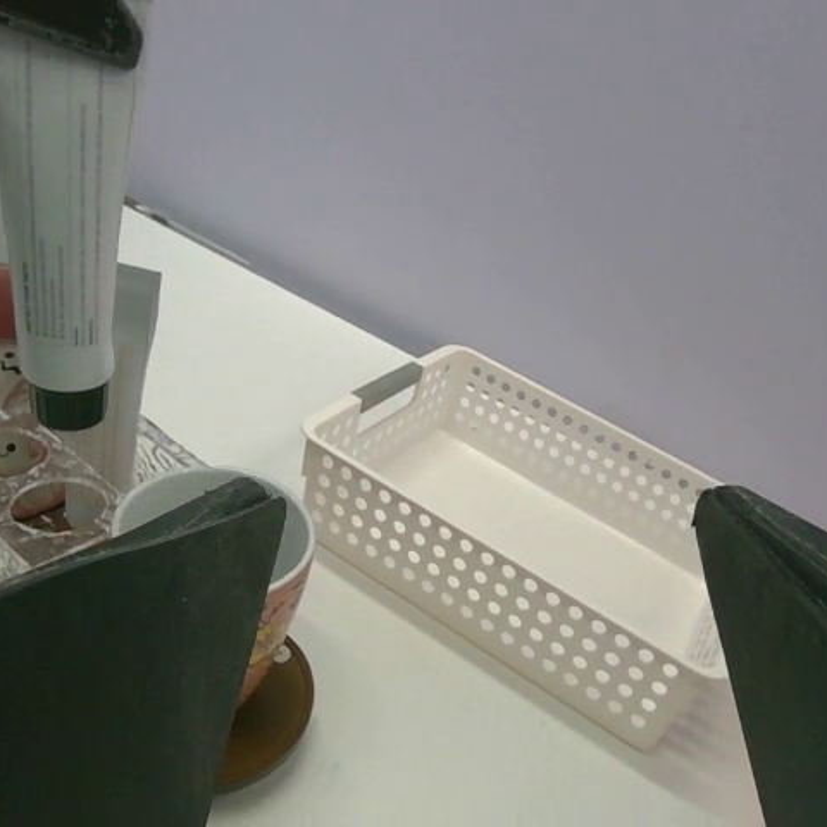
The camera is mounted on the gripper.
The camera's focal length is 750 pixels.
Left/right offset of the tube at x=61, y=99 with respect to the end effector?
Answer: 13.0 cm left
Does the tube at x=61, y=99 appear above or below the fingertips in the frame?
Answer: above
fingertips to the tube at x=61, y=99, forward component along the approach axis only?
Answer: 13.2 cm
